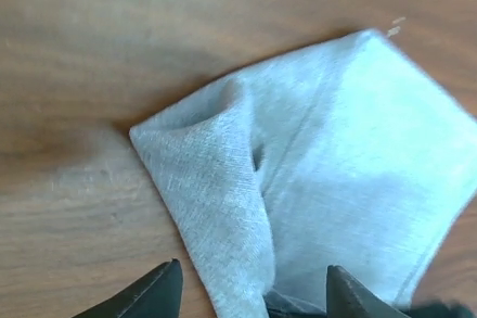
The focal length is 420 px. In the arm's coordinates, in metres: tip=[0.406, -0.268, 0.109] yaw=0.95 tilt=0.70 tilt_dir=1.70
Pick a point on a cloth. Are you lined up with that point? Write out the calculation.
Cloth: pixel (325, 155)
Spot straight below the gripper: (175, 201)
Offset right in the image ~ 0.101 m
Offset up in the image ~ 0.007 m
Image right, in the arm's axes = (cos(yaw), sin(yaw)) = (cos(0.95), sin(0.95)) = (0.582, 0.813)
Image up, in the arm's axes = (-sin(yaw), cos(yaw)) = (-0.813, 0.582)
Move = offset right * image right + offset up * image up = 0.101 * (0.582, 0.813) + 0.007 * (-0.813, 0.582) = (0.053, 0.086) m
Goal = tip + move = (0.406, -0.268) + (0.053, 0.086) = (0.459, -0.182) m
Distance to move = sqrt(0.053**2 + 0.086**2) = 0.101 m
Lined up (within 0.02 m)? 0.101 >= 0.02, so no
